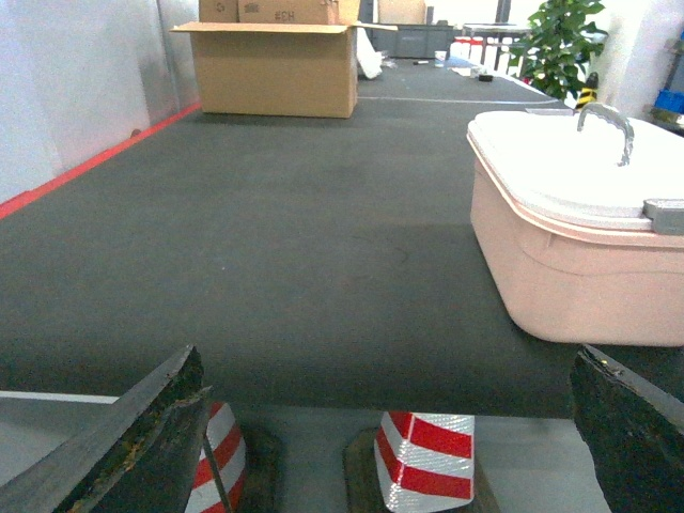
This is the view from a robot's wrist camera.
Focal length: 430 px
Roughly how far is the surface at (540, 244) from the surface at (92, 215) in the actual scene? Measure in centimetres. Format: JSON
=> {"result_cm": 65.8}
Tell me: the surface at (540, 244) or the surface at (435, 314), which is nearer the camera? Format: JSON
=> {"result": "surface at (540, 244)"}
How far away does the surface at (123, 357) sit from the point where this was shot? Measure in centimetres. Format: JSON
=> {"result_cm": 43.2}
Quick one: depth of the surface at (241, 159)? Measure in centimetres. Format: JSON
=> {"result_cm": 93.2}
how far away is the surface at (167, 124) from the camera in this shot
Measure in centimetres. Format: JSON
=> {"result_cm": 121.7}
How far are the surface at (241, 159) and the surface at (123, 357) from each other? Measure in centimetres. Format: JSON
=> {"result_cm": 59.5}
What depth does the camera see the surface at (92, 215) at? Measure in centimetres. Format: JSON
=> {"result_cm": 68.4}
